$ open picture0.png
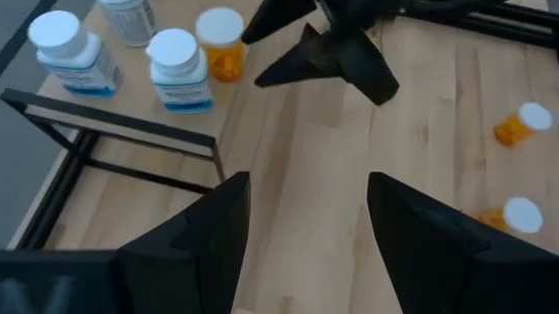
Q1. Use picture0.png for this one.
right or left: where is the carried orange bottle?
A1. Right.

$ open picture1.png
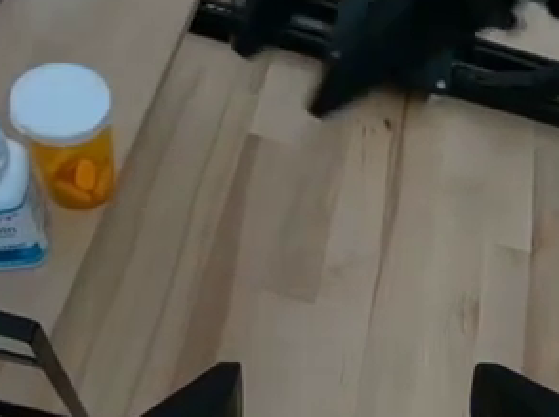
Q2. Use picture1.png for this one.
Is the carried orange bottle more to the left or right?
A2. Left.

